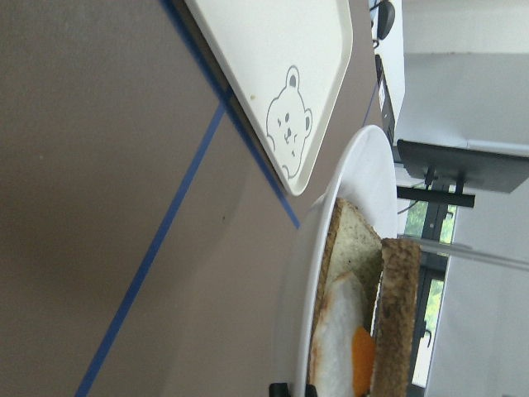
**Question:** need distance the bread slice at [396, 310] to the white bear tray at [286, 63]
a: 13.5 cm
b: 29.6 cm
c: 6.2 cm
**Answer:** b

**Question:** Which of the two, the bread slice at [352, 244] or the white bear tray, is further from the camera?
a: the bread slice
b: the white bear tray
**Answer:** b

